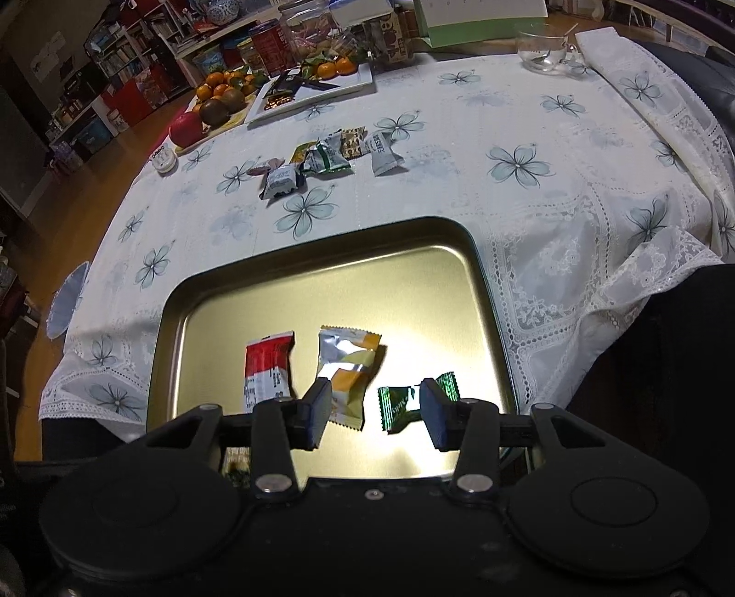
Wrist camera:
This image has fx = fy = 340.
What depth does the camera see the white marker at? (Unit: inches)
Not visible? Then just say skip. skip
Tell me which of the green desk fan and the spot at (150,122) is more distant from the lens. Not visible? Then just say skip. skip
Camera distance of the spot at (370,451)? (Unit: inches) approximately 9.1 inches
